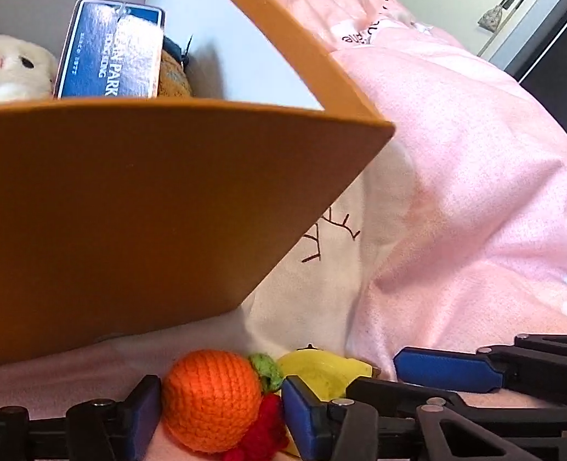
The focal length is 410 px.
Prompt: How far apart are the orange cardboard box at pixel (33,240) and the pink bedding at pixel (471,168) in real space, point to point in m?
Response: 0.220 meters

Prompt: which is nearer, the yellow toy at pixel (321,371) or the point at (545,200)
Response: the yellow toy at pixel (321,371)

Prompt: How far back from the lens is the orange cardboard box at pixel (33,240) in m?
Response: 0.079 meters

